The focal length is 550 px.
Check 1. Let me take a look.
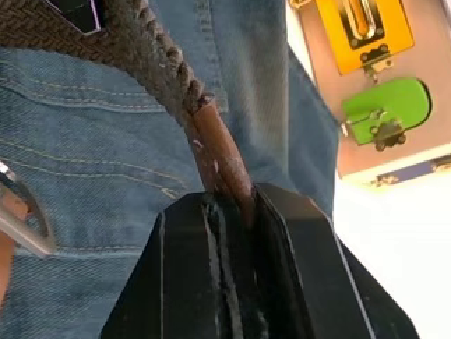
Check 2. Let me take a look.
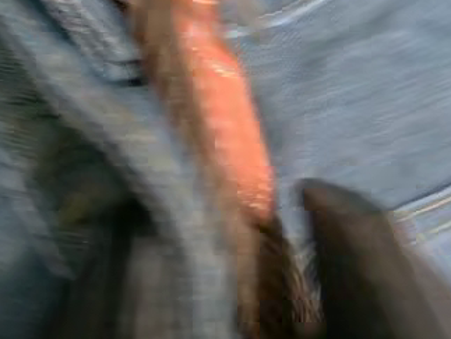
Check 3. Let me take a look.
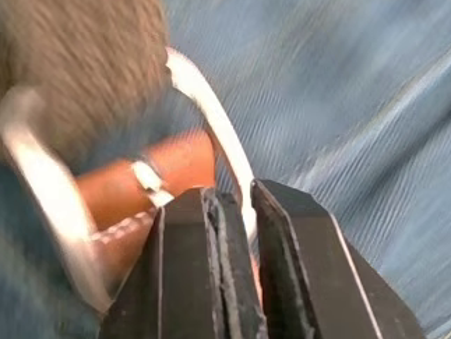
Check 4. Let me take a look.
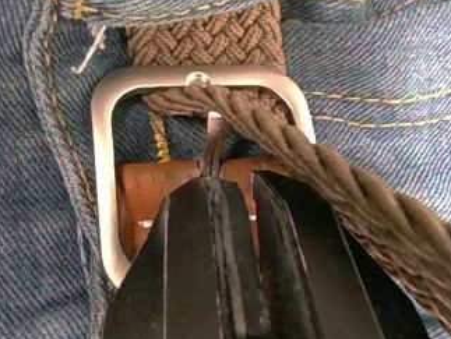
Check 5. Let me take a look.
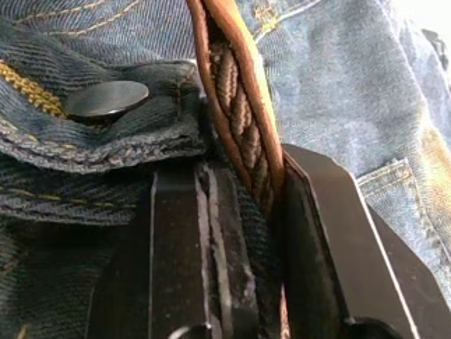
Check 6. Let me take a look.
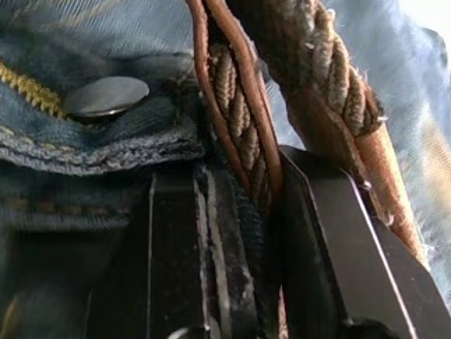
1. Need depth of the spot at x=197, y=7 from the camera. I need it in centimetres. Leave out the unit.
8.8
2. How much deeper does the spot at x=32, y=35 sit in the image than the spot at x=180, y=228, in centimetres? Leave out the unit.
5.5
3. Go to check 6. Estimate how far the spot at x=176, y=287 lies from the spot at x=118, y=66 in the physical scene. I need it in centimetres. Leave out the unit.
9.0
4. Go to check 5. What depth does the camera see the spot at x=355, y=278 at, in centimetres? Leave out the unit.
6.4
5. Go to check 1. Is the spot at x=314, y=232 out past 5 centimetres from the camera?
yes
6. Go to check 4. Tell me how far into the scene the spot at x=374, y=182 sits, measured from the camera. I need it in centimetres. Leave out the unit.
7.0
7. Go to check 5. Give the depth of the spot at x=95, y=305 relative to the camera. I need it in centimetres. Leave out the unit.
6.2
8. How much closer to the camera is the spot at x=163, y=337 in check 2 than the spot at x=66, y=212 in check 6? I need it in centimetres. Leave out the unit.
4.2
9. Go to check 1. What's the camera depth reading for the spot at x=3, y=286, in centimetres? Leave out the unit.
15.6
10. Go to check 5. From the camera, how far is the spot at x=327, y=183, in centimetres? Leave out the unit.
7.8
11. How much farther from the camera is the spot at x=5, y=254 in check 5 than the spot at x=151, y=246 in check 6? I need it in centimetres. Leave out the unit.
2.3
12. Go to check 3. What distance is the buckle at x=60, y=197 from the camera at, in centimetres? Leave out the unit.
9.3
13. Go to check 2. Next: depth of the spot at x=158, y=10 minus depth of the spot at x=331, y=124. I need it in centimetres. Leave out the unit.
-5.6
